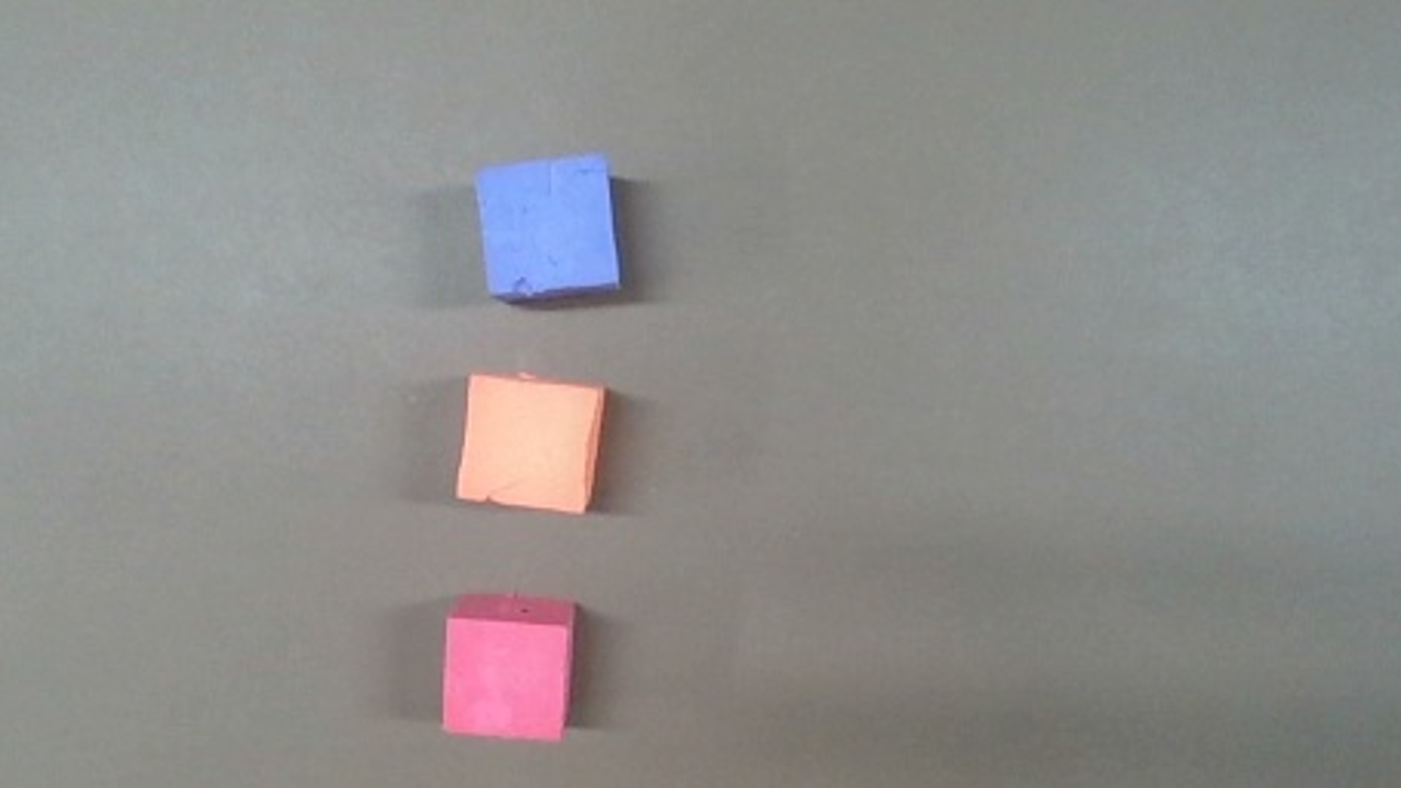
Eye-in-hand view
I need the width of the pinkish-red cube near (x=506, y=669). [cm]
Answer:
about 6.1 centimeters
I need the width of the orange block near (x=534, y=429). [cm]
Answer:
about 6.3 centimeters
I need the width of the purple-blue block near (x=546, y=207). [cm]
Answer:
about 5.9 centimeters
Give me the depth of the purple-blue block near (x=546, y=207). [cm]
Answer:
about 55.3 centimeters
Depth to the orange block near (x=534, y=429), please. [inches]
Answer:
about 22.4 inches
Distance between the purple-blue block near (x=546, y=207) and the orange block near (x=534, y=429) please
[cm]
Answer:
about 10.3 centimeters
